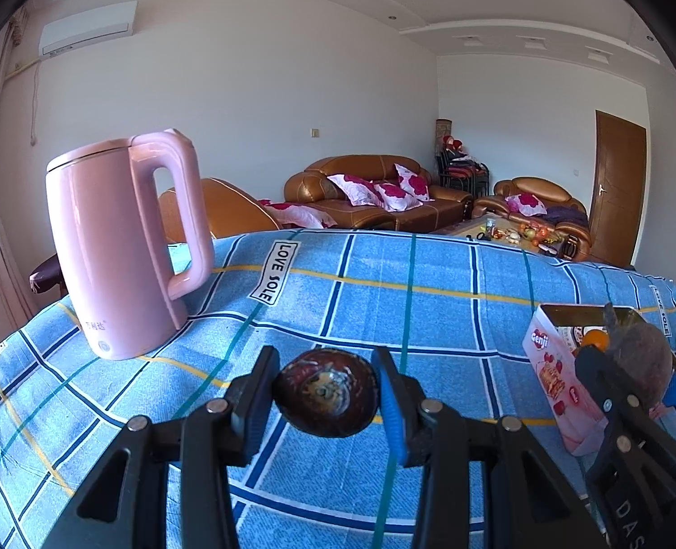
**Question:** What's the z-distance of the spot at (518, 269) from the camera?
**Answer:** 28.9 centimetres

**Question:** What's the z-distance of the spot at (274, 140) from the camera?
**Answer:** 218.9 centimetres

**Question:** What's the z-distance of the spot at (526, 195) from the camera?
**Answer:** 272.0 centimetres

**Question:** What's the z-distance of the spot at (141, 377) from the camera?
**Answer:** 18.9 centimetres

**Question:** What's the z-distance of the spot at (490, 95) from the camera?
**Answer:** 303.8 centimetres

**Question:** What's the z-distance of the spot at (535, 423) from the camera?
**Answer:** 14.9 centimetres

